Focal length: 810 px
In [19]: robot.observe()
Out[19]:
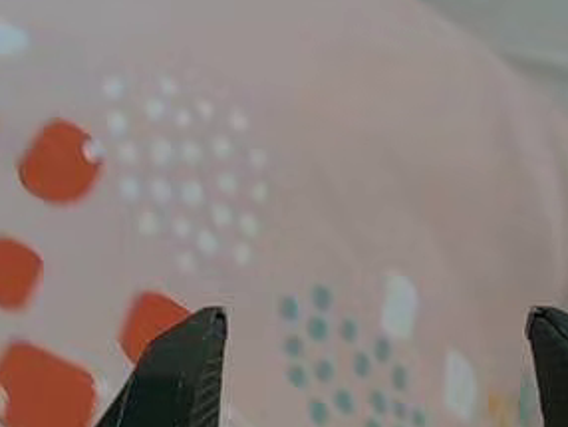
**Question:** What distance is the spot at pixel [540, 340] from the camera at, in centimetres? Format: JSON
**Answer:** {"estimate_cm": 10.8}

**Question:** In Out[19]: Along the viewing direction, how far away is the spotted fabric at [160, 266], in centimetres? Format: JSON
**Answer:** {"estimate_cm": 24.5}

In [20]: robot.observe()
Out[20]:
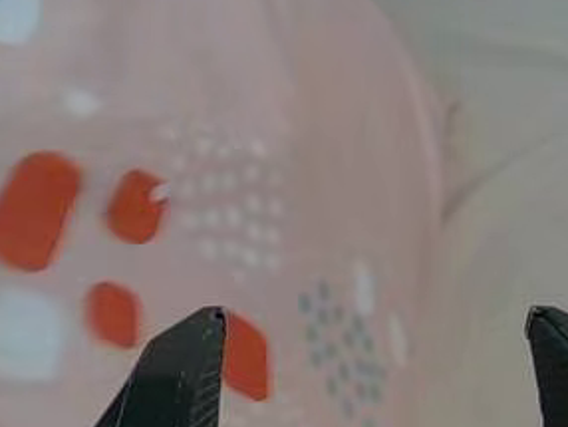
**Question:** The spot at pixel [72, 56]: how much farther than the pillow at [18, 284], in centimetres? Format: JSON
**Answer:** {"estimate_cm": 3.9}

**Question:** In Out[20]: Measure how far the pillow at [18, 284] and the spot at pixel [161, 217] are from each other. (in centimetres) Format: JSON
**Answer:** {"estimate_cm": 6.0}

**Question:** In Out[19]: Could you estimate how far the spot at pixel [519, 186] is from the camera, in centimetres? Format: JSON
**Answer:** {"estimate_cm": 36.4}

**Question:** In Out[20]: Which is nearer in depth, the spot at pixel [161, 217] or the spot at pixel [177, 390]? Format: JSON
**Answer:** {"estimate": "spot at pixel [177, 390]"}

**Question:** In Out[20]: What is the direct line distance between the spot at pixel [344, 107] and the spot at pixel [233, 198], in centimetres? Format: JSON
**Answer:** {"estimate_cm": 8.4}

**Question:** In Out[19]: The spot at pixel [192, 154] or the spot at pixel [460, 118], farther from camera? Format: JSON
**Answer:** {"estimate": "spot at pixel [460, 118]"}

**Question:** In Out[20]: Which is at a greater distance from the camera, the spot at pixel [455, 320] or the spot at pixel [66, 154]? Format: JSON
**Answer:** {"estimate": "spot at pixel [455, 320]"}

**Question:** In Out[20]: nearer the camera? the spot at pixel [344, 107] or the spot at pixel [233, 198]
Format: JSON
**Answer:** {"estimate": "spot at pixel [233, 198]"}

